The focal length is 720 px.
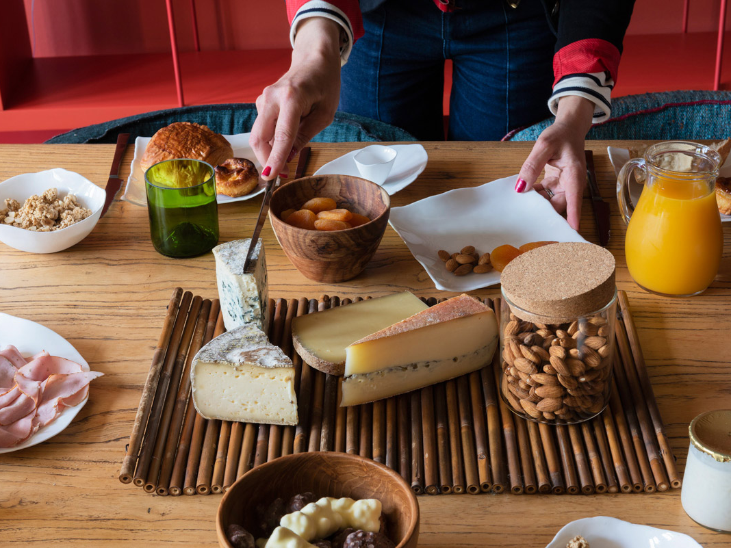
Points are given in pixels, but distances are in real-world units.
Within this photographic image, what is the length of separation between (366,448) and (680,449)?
0.37m

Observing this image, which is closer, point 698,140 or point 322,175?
point 322,175

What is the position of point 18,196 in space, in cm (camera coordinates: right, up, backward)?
(-65, 15, -137)

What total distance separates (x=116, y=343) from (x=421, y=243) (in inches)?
20.7

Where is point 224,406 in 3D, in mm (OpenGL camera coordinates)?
(-173, -162, -888)

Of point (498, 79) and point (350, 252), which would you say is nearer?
point (350, 252)

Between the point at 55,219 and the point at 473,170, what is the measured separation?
826 mm

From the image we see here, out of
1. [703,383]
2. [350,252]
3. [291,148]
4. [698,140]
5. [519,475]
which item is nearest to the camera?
[519,475]

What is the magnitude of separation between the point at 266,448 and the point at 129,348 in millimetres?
307

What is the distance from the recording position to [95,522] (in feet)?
2.52

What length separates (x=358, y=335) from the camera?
3.17 ft

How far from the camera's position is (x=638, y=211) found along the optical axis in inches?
42.7

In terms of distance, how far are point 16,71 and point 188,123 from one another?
2226 mm

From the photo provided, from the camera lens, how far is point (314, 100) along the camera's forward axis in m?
1.39

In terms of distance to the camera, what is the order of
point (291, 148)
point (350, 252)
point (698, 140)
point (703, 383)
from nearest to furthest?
point (703, 383) < point (350, 252) < point (291, 148) < point (698, 140)

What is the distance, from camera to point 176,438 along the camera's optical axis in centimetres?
87

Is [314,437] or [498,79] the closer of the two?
[314,437]

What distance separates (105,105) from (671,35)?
102 inches

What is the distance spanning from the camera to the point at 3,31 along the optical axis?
3.15 metres

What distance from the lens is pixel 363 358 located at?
0.90 metres

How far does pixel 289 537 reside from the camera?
590mm

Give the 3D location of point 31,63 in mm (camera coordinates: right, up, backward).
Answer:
(-1590, 999, -3466)

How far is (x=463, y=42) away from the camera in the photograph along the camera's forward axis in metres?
1.76
